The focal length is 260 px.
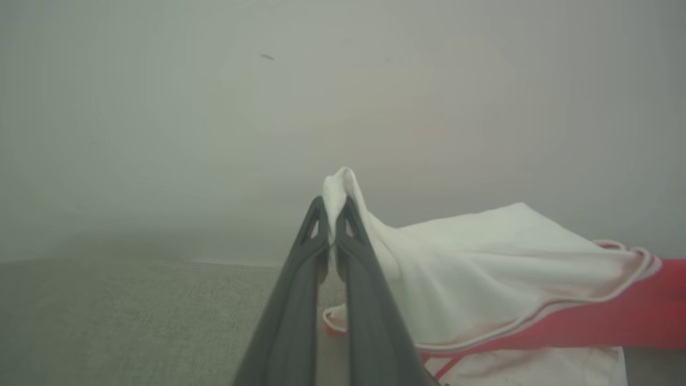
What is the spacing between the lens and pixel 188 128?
1.072ft

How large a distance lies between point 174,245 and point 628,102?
0.640 meters

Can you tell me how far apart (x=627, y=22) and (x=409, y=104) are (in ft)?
0.742

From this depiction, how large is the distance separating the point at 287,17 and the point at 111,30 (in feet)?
0.631

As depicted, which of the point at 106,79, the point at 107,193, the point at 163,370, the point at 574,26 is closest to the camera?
the point at 163,370

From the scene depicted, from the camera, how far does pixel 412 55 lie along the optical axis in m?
0.270

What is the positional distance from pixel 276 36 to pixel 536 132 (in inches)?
12.46

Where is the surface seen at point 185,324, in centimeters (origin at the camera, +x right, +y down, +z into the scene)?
(-11.6, 10.5, 19.0)

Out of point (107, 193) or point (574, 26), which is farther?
point (107, 193)

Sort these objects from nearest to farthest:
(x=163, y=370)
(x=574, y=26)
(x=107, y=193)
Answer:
(x=163, y=370) → (x=574, y=26) → (x=107, y=193)

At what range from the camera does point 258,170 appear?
0.355 m

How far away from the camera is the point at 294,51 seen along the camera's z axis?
0.896ft

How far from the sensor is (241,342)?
185 millimetres

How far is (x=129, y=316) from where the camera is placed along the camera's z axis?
0.188 metres

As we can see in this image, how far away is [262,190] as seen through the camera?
37.3 centimetres

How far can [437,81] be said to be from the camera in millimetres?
283

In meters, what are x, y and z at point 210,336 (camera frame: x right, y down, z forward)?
(-0.094, 0.111, 0.185)

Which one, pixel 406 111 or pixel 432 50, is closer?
pixel 432 50

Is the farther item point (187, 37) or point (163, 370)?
point (187, 37)

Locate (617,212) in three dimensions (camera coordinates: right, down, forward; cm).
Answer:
(41.8, 4.6, 37.8)

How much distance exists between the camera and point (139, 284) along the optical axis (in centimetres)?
21.0

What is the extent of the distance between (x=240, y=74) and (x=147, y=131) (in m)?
0.153

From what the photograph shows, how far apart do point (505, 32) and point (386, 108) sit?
0.136 m
